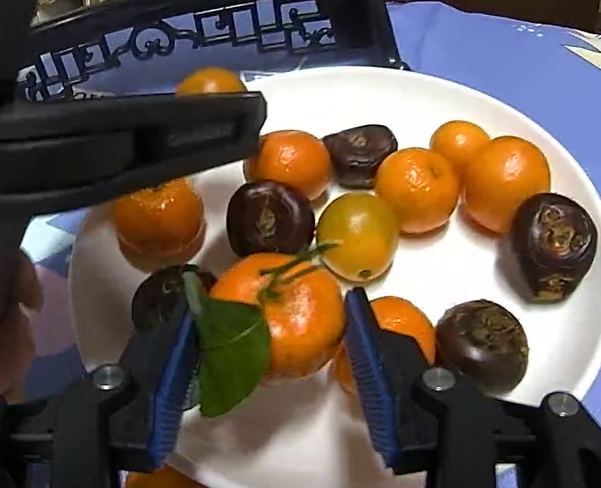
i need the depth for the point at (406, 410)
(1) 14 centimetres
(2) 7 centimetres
(2) 7 centimetres

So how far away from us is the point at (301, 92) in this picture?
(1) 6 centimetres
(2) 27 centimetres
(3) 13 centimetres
(2) 27 centimetres

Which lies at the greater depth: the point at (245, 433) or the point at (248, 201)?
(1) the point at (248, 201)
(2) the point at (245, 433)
(1) the point at (248, 201)

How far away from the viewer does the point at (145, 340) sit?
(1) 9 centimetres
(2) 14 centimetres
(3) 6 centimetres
(1) 9 centimetres

